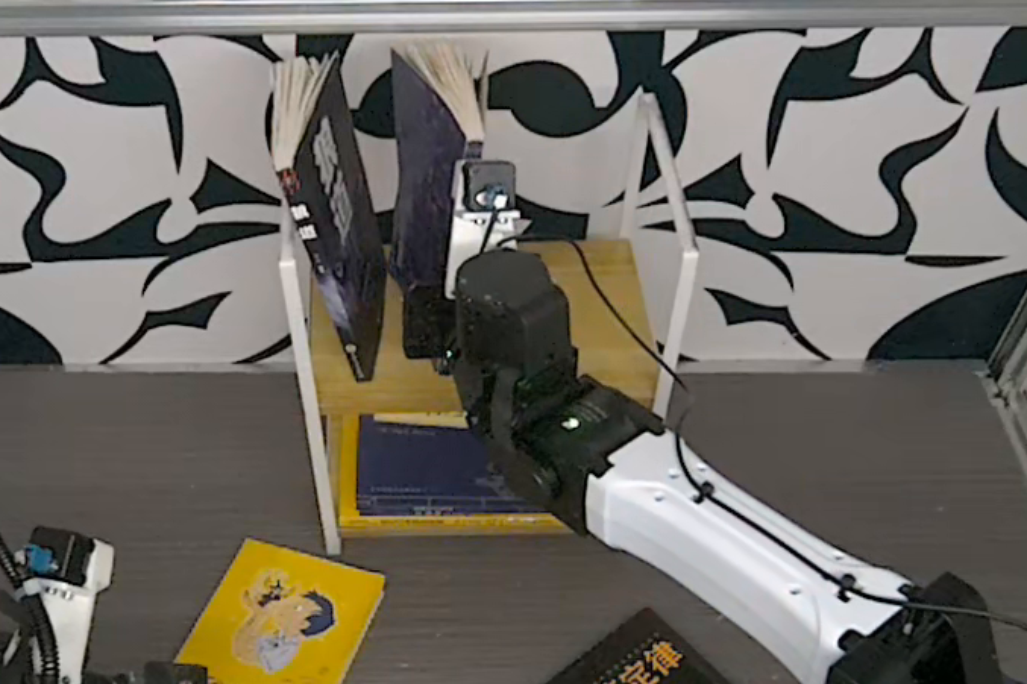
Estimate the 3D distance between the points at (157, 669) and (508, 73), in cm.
62.0
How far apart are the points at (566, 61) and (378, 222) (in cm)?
22.9
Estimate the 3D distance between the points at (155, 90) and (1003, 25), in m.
0.748
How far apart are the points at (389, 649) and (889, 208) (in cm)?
66.6
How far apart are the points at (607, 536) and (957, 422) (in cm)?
75.1
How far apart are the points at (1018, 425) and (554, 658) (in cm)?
64.3
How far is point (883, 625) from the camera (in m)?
0.562
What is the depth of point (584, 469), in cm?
66.5
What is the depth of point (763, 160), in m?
1.109
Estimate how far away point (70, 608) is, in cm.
69.8
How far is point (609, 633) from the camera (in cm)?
100.8
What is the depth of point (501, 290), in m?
0.675
